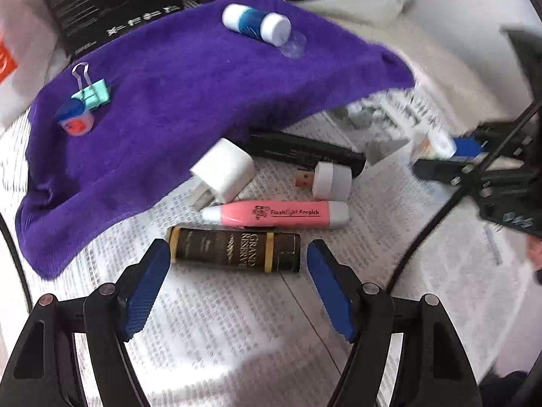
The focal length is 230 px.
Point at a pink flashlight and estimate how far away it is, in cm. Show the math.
Pixel: (276, 214)
Opposite edges: (201, 213), (349, 215)
Size in the image = sqrt((349 - 201)**2 + (215 - 213)**2) = 148 px
Real size ~ 9.0 cm
Depth = focal length * real size / size in the image = 230 * 9.0 / 148 = 14.0 cm
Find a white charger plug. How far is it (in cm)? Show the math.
Pixel: (224, 171)
Opposite edges: (199, 159), (236, 196)
Size in the image = sqrt((236 - 199)**2 + (196 - 159)**2) = 52 px
Real size ~ 3.1 cm
Depth = focal length * real size / size in the image = 230 * 3.1 / 52 = 13.7 cm
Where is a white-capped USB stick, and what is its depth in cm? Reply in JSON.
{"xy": [329, 177], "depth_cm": 12.7}
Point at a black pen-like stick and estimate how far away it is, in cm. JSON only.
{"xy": [302, 151], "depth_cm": 14.2}
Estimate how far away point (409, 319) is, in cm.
5.4
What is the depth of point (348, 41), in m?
0.184
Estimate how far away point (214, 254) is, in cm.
12.4
